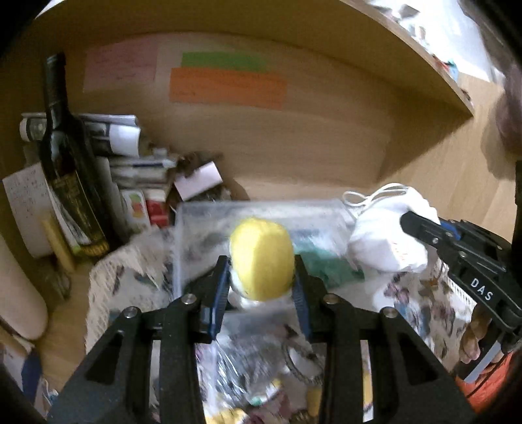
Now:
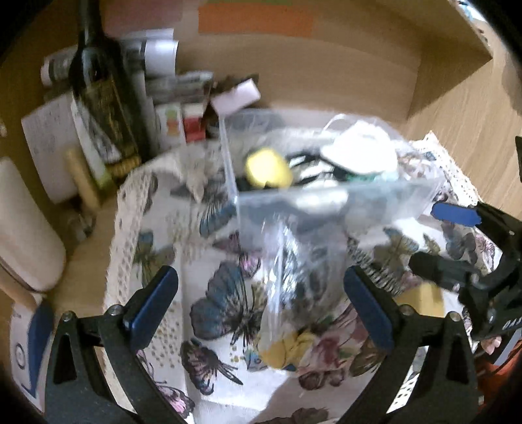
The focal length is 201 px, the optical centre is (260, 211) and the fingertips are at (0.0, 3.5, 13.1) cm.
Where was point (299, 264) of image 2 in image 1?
[229, 371]
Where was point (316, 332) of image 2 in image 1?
[246, 409]
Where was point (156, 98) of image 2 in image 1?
[120, 183]
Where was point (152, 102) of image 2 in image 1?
[117, 187]
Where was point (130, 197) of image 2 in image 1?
[101, 277]
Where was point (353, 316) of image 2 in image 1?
[279, 400]
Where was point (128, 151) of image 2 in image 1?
[96, 237]
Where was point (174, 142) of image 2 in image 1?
[140, 222]
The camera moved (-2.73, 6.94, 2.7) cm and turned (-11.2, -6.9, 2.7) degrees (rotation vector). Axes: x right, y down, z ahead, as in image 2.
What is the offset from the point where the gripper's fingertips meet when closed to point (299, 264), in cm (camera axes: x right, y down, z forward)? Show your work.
In image 1: (229, 371)
Lens distortion: too large to triangulate
Depth ≈ 11.5 cm
Right of the camera ≈ 2.3 cm
Down from the camera ≈ 3.2 cm
Offset = (right, down, depth) - fingertips = (2.3, 3.2, 11.5) - (0.0, 3.5, 13.1) = (2.3, -0.3, -1.6) cm
If I closed now, would that point be between the fingertips? maybe
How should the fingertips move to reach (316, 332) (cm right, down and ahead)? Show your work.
In image 1: (246, 409)
Lens distortion: too large to triangulate
Depth ≈ 11.6 cm
Right of the camera ≈ 3.8 cm
Down from the camera ≈ 8.4 cm
Offset = (right, down, depth) - fingertips = (3.8, 8.4, 11.6) - (0.0, 3.5, 13.1) = (3.8, 4.9, -1.5) cm
If I closed now, would that point be between the fingertips? no
